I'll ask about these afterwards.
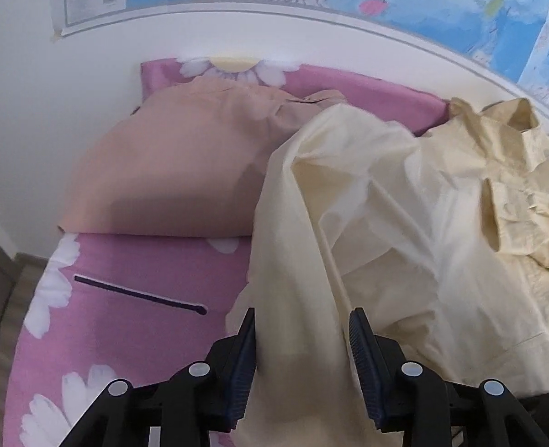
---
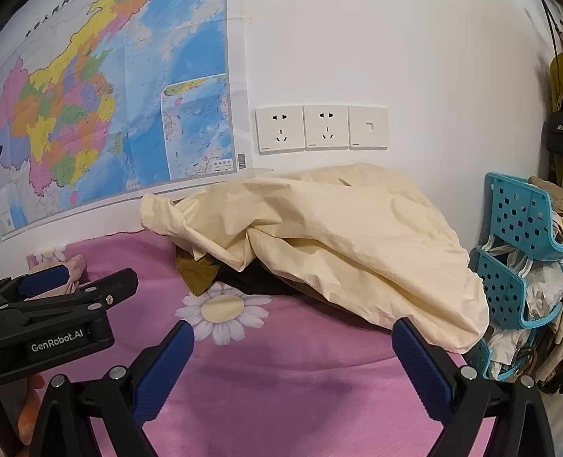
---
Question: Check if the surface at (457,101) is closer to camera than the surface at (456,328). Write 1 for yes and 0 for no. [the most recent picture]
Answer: 0

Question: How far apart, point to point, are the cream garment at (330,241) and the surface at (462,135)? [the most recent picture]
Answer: The Euclidean distance from the cream garment at (330,241) to the surface at (462,135) measures 49.0 cm.

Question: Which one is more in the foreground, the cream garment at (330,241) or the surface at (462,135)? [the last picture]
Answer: In the comparison between the cream garment at (330,241) and the surface at (462,135), the closer to the camera is the cream garment at (330,241).

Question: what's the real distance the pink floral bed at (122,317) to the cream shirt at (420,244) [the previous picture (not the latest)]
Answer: A straight line from the pink floral bed at (122,317) to the cream shirt at (420,244) would be 22.4 cm long.

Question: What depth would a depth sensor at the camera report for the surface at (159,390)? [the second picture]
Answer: From the lens, the surface at (159,390) is about 6.5 cm away.

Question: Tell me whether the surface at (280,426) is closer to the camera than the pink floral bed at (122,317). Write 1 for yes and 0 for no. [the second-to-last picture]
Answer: 1

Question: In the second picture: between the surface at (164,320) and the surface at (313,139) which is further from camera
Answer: From the camera's viewpoint, the farther of the surface at (164,320) and the surface at (313,139) is the surface at (313,139).

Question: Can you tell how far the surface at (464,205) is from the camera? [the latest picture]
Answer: The estimated depth of the surface at (464,205) from the camera is 50.6 cm.

